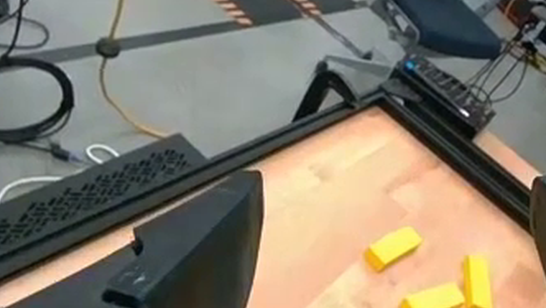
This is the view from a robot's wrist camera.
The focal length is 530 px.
Tell me the distance between the camera and the spot at pixel (x=152, y=65).
(A) 8.20 m (B) 4.07 m (C) 1.00 m (D) 2.02 m
(D)
The spot at pixel (x=267, y=178) to the spot at pixel (x=374, y=180), how far?
(A) 0.15 m (B) 0.28 m
(A)
Tell me the distance between the camera and the spot at pixel (x=374, y=180).
(A) 0.68 m (B) 0.40 m
(A)
